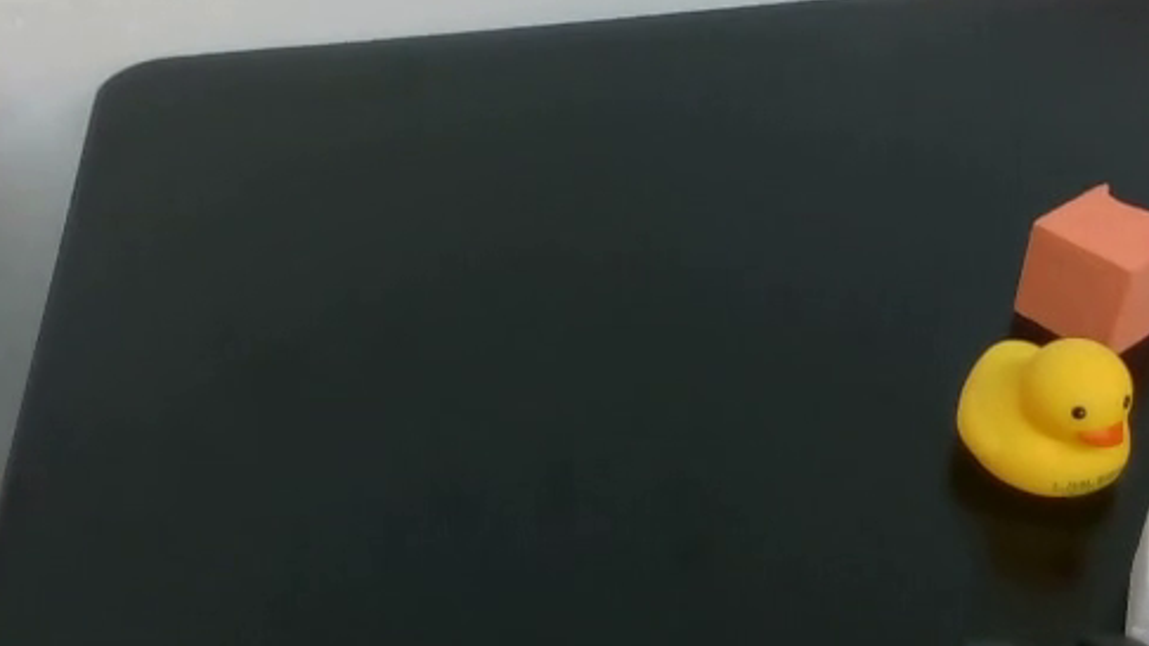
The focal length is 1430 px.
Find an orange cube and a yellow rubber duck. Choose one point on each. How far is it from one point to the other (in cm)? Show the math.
Orange cube: pixel (1105, 259), depth ≈ 46.2 cm
Yellow rubber duck: pixel (1043, 412), depth ≈ 41.9 cm
Gap in the image plane ≈ 6.0 cm
Depth gap = 46.2 - 41.9 = 4.3 cm
Straight-line distance = √(gap in the image plane² + depth gap²) = √(6.0² + 4.3²) = 7.4 cm
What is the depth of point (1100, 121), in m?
0.593
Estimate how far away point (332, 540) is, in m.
0.429
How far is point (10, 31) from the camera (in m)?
0.683
